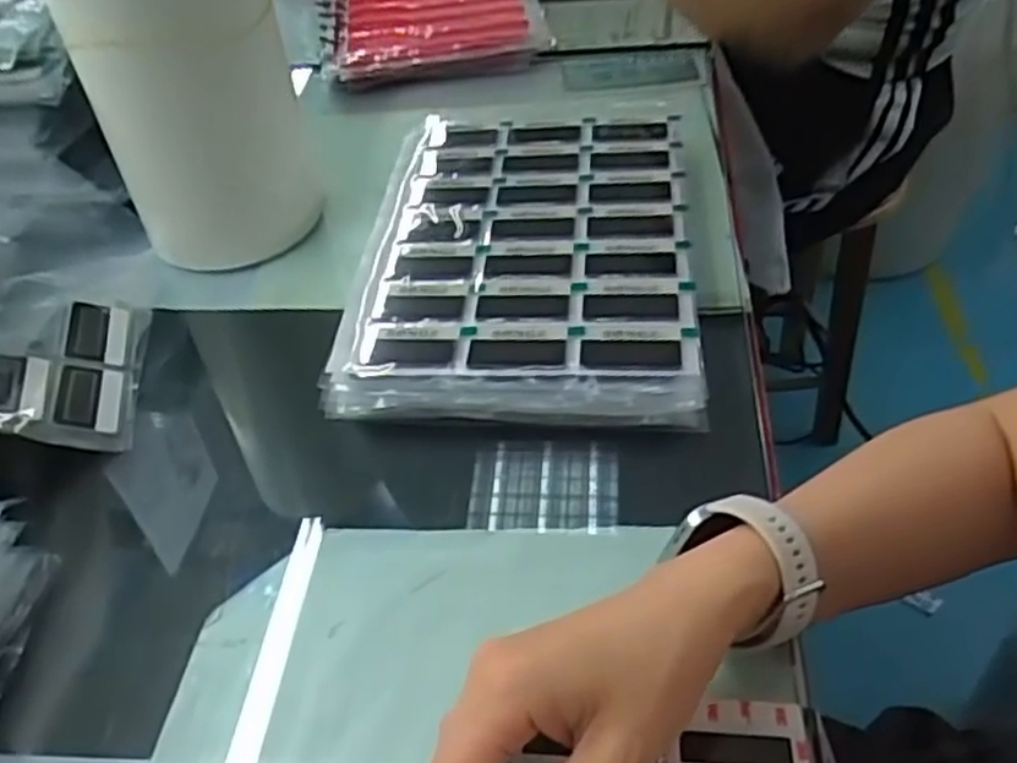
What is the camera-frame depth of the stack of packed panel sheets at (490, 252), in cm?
54.8
